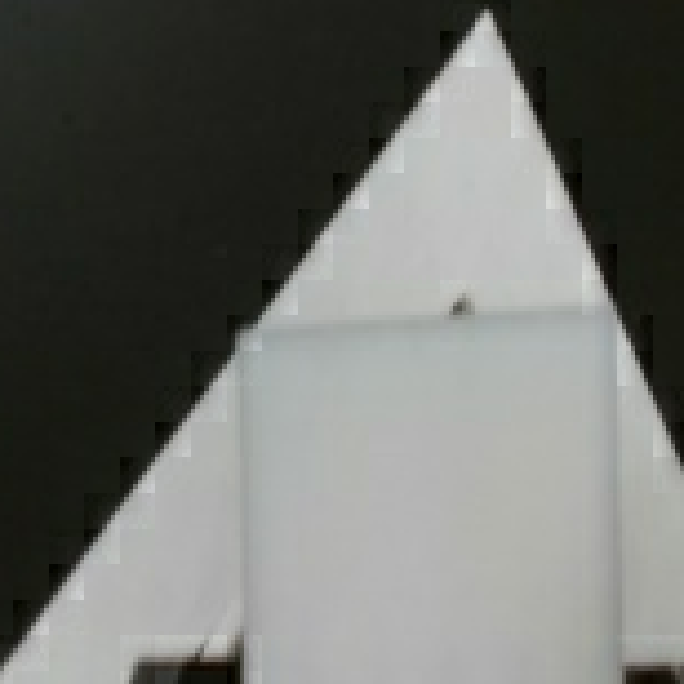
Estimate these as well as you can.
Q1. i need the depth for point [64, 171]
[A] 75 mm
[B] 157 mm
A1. [B]

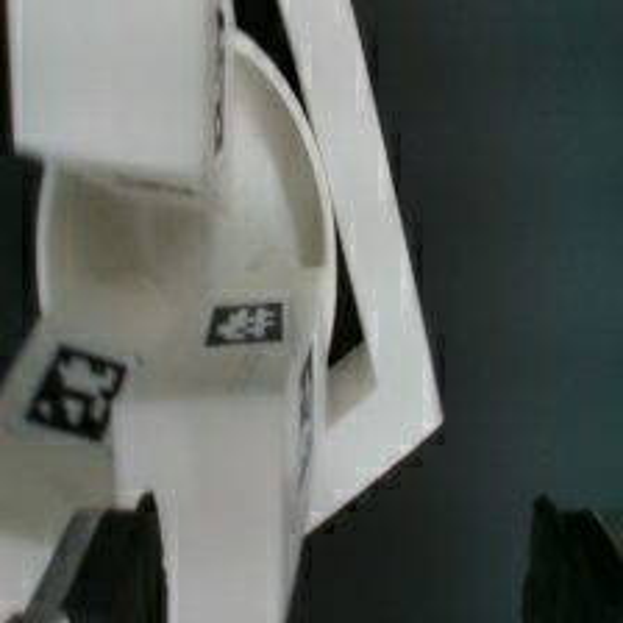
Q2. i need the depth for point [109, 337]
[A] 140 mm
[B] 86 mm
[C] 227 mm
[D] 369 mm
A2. [A]

